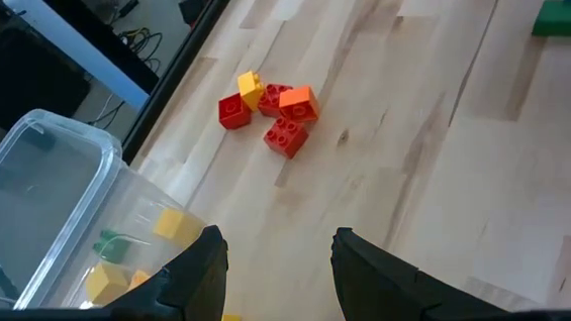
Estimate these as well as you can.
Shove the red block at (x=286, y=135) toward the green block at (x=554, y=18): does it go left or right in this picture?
Right.
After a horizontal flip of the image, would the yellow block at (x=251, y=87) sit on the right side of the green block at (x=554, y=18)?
Yes.
